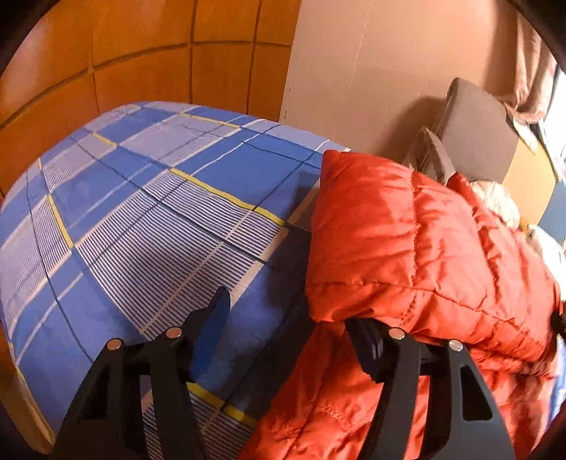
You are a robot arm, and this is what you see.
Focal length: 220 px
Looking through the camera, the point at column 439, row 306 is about 7.9 centimetres away.
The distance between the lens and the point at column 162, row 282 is 14.9 centimetres.
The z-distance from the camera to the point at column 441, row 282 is 8.4 centimetres.
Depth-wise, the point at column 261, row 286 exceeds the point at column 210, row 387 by 5.4 centimetres.
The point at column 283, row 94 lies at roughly 125.0 centimetres from the camera.
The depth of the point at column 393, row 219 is 10.9 centimetres.
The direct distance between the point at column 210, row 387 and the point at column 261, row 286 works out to 8.4 centimetres.
